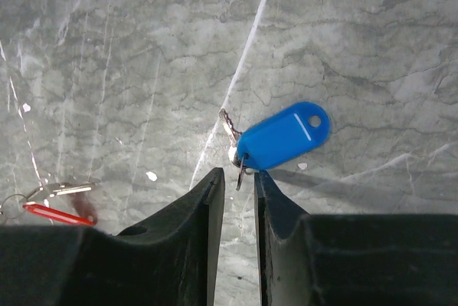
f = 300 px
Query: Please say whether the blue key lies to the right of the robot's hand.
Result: yep
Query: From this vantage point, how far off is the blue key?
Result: roughly 13.5 centimeters
